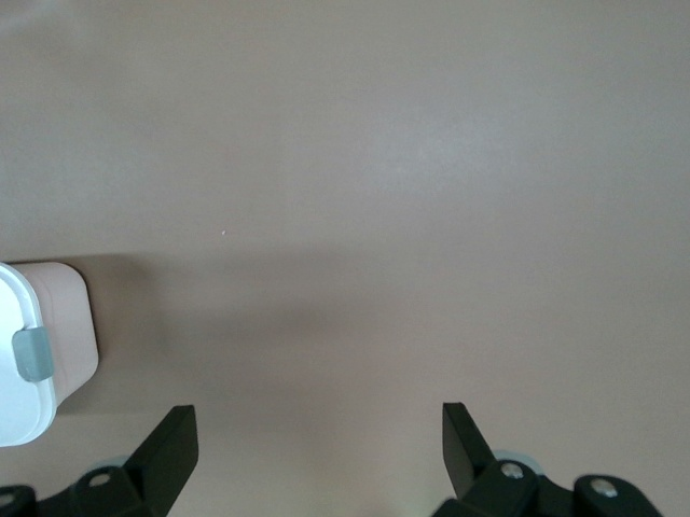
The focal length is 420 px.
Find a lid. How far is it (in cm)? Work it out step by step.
Position in the image: (27, 392)
Endpoints: (28, 282), (28, 442)
Size in the image = 442 - 282 = 160 px
Physical size ~ 20.4 cm
Distance = focal length * physical size / size in the image = 420 * 20.4 / 160 = 53.5 cm
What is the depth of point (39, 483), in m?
0.710
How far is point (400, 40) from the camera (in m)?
0.569
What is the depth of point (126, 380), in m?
0.671
